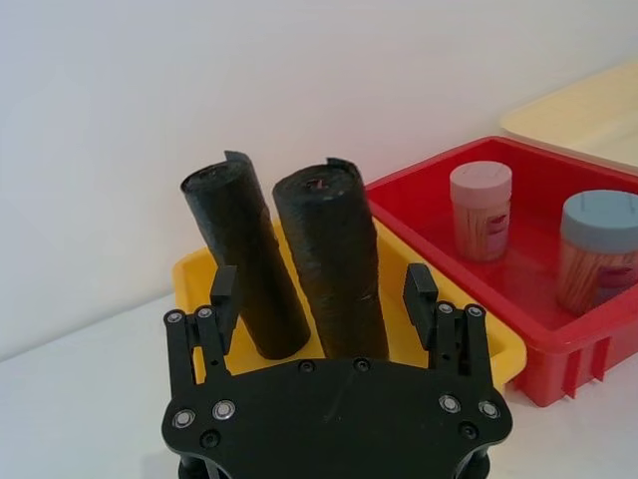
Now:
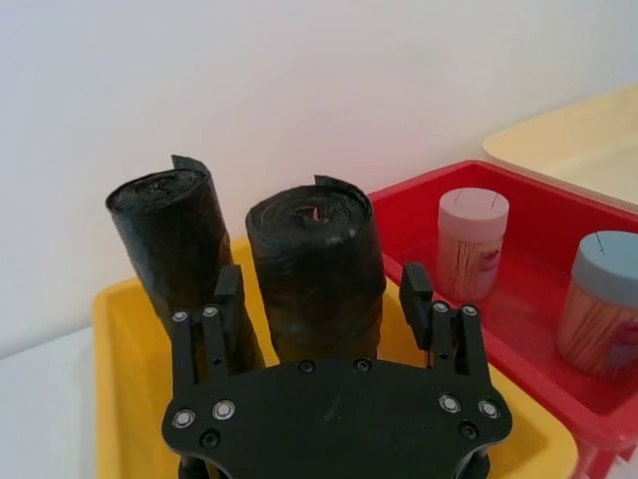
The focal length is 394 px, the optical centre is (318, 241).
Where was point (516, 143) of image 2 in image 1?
[540, 114]
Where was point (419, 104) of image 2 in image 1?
[437, 88]
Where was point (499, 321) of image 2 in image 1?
[508, 277]
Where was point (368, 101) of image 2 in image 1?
[388, 91]
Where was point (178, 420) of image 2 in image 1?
on the gripper
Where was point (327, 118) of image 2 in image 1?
[352, 109]
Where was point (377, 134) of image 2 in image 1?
[399, 119]
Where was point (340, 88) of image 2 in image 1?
[362, 82]
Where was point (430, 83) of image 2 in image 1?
[446, 68]
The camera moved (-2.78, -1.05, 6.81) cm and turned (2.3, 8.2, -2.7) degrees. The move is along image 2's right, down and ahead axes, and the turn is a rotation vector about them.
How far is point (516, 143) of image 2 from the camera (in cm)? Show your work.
Match in image 1: (540, 114)
Lens distortion: small
Without the rotation = (540, 114) rotated by (-2.3, -8.2, 2.7) degrees = (474, 147)
Shift in x = 474 - 516 = -42 px
Pixels from centre = 474 - 318 = 156 px
Depth = (focal length · move right - pixels from centre · move ahead) / shift = (394 · (-2.78) - 156 · 6.81) / (-42) = (-1095.32 - 1062.36) / (-42) = -2157.68 / (-42) = 51.4 cm
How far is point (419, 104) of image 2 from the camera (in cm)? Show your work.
Match in image 1: (437, 88)
Lens distortion: small
Without the rotation = (437, 88) rotated by (-2.3, -8.2, 2.7) degrees = (383, 115)
Shift in x = 383 - 419 = -36 px
Pixels from centre = 383 - 318 = 65 px
Depth = (focal length · move right - pixels from centre · move ahead) / shift = (394 · (-2.78) - 65 · 6.81) / (-36) = (-1095.32 - 442.65) / (-36) = -1537.97 / (-36) = 42.7 cm
